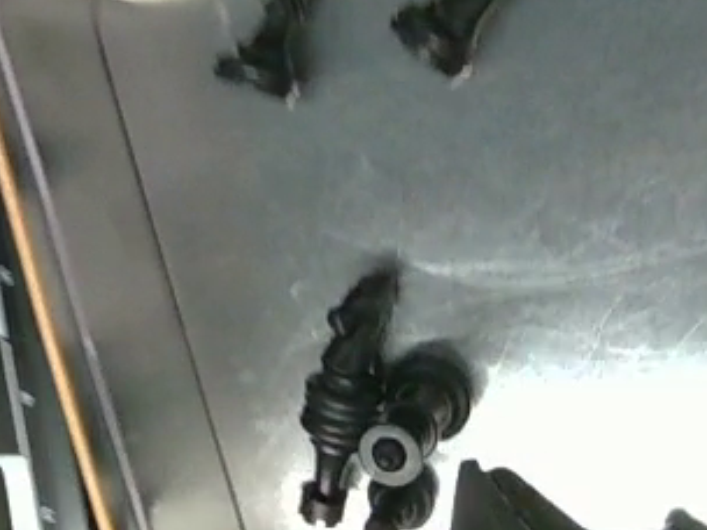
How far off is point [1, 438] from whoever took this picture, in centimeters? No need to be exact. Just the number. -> 24
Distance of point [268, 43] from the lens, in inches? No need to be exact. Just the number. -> 8
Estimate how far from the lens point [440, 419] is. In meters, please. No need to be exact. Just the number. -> 0.20
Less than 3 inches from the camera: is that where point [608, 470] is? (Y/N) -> N
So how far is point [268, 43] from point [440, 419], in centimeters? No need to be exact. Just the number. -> 9
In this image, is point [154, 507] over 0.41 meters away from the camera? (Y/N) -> N
